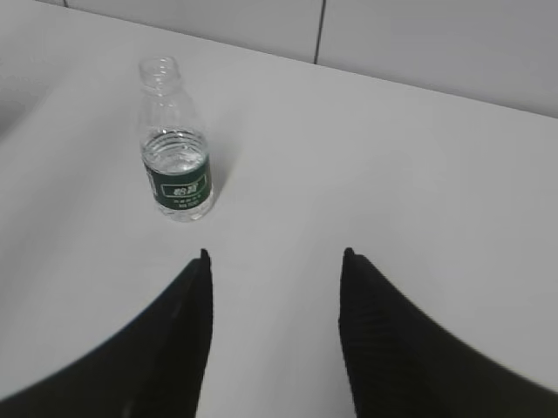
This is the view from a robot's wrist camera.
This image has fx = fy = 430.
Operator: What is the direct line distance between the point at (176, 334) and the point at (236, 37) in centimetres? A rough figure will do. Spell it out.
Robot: Sixty-one centimetres.
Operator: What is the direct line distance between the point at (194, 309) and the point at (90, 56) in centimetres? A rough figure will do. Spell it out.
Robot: Sixty centimetres.
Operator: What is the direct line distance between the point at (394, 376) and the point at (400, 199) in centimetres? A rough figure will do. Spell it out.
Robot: Forty-two centimetres.
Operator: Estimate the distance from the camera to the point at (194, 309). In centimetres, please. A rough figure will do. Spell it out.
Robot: Ten centimetres.
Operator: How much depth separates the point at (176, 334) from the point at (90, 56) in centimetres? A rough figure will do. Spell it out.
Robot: Fifty-two centimetres.
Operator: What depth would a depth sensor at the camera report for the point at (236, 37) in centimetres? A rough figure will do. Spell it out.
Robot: Sixty-four centimetres.
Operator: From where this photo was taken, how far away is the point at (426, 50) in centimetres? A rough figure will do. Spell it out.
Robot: Fifty-eight centimetres.
